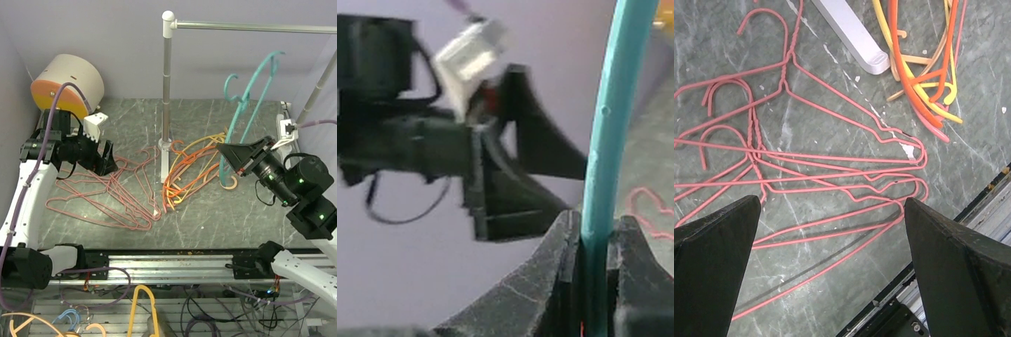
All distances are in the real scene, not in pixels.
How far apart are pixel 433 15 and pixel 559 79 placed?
213mm

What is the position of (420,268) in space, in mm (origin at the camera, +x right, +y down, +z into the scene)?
(-117, 142, 872)

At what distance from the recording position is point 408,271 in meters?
0.867

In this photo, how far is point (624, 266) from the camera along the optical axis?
100 millimetres

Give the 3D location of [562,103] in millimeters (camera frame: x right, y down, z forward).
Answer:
(91, -102, 924)

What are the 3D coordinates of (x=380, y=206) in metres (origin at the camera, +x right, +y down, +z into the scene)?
(-0.165, 0.051, 0.839)

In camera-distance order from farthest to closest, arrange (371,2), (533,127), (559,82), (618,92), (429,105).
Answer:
(559,82) > (371,2) > (533,127) > (429,105) > (618,92)

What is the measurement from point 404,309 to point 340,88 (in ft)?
1.559

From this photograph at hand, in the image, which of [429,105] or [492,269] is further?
[492,269]

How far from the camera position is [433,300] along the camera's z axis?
2.915ft

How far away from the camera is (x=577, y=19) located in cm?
91.2

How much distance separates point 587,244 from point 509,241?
1.136 feet

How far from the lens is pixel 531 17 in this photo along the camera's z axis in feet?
2.893

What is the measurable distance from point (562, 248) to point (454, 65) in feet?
1.078

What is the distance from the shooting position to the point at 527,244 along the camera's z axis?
3.076 ft

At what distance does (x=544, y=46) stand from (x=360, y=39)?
0.468 metres

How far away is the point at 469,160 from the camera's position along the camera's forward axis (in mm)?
457

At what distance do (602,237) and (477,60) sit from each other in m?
0.325

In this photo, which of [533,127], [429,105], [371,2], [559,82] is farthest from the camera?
[559,82]

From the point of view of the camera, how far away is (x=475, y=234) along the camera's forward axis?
0.462 meters

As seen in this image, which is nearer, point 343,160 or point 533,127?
point 343,160

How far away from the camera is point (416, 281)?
87.4cm

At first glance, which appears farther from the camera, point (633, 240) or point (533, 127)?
point (533, 127)
